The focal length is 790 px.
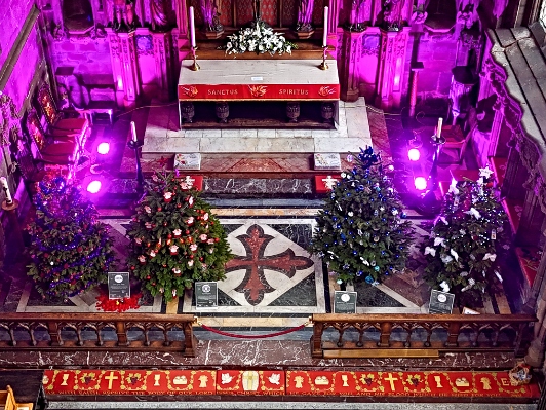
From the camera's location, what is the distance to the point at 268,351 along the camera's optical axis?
12.5 metres

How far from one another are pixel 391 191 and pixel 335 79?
425 cm

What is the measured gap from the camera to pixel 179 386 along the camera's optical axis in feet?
39.2

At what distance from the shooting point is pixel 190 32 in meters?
16.7

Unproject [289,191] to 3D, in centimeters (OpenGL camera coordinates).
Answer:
(34, 27, -1581)

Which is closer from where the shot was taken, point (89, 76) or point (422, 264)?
point (422, 264)

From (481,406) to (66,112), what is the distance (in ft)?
36.3

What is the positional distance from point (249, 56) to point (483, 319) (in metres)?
7.88

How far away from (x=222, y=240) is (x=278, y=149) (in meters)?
3.85

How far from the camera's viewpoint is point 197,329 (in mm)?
12839

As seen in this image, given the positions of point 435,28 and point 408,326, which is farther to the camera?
point 435,28

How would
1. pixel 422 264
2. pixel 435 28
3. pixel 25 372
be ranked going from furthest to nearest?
pixel 435 28 → pixel 422 264 → pixel 25 372

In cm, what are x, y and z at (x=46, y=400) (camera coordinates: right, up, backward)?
(-335, -289, -1163)

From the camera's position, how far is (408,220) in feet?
48.7

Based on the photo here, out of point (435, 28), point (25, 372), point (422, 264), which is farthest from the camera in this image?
point (435, 28)

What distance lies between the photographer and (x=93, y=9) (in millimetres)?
17058

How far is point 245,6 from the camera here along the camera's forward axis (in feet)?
55.3

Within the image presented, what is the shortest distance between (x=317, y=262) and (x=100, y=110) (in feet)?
22.4

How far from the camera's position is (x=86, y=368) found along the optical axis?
40.0 ft

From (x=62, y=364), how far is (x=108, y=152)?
20.0ft

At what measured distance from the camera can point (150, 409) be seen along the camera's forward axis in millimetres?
11777

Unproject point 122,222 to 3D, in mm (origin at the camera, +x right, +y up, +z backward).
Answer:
(-2891, -336, -15163)
